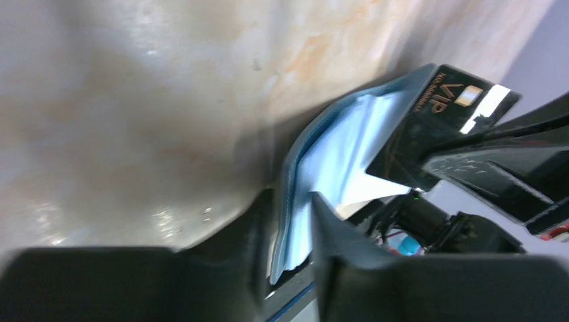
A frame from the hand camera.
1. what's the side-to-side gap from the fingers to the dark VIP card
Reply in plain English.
The lateral offset of the dark VIP card from the gripper fingertips is 0.099 m right.
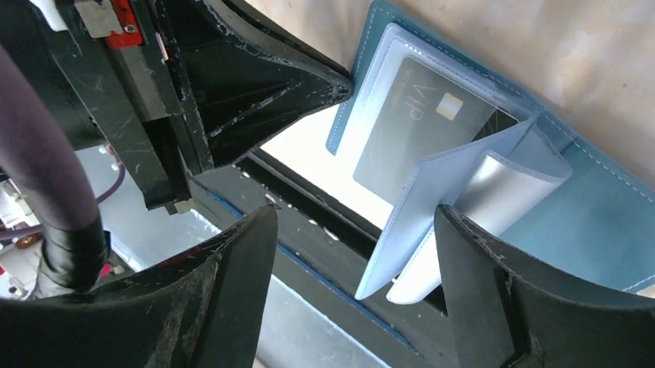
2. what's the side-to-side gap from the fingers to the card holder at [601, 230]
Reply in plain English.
The lateral offset of the card holder at [601, 230] from the gripper fingertips is 0.103 m right.
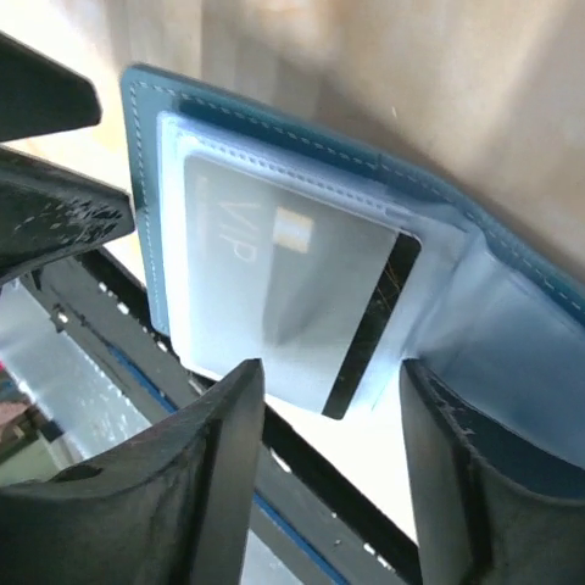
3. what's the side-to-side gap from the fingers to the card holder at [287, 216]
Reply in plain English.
The lateral offset of the card holder from the gripper fingertips is 0.009 m left.
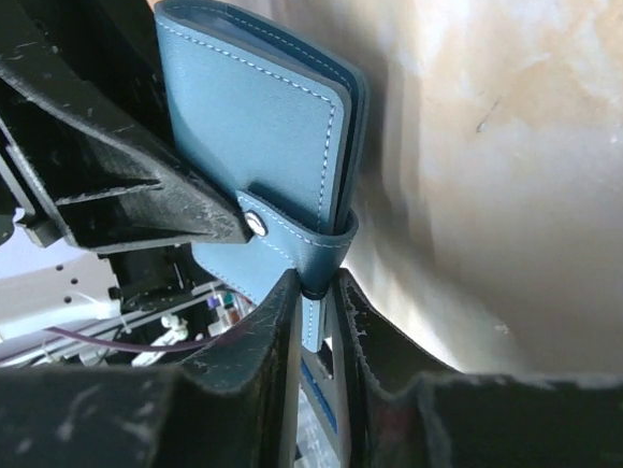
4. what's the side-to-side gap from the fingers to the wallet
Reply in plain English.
The lateral offset of the wallet from the gripper fingertips is 0.012 m left.
